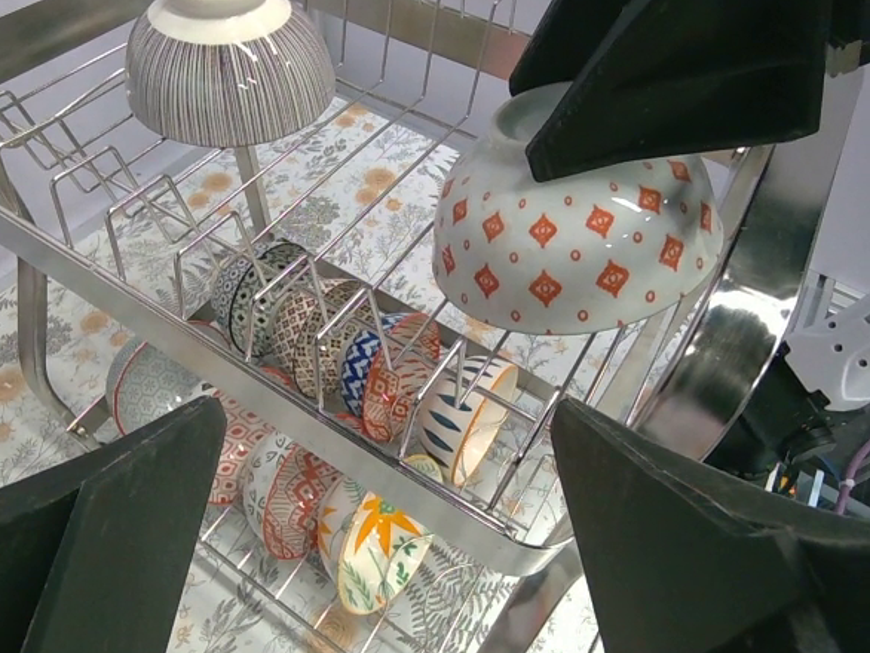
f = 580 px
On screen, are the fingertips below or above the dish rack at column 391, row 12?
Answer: In the 2D image, the fingertips are below the dish rack at column 391, row 12.
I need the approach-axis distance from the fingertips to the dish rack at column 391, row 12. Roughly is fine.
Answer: 29 centimeters along the approach axis.
